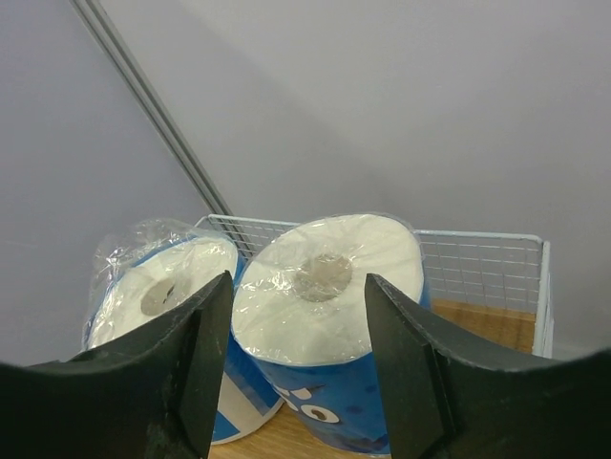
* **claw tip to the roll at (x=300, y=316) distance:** 1.7 in
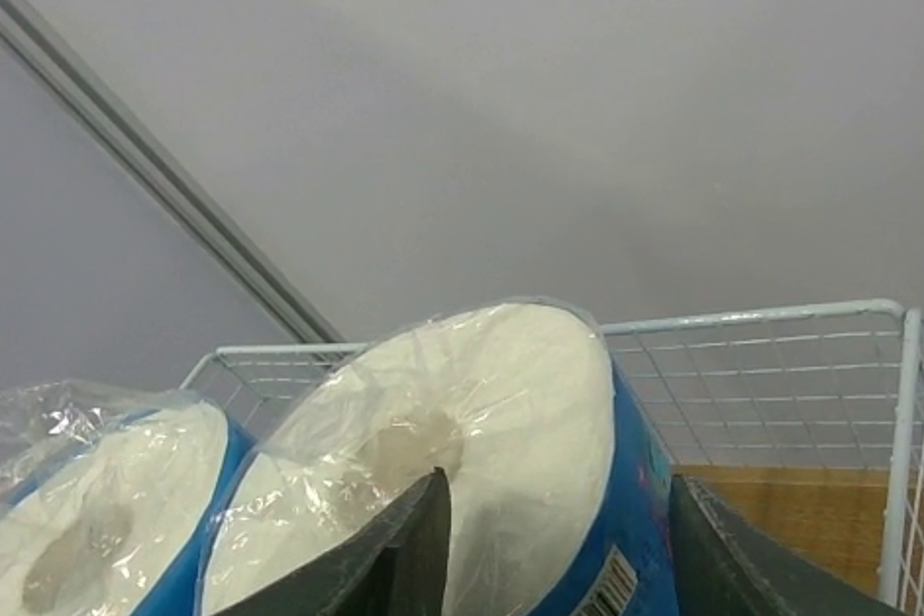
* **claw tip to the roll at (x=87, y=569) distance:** 5.1 in
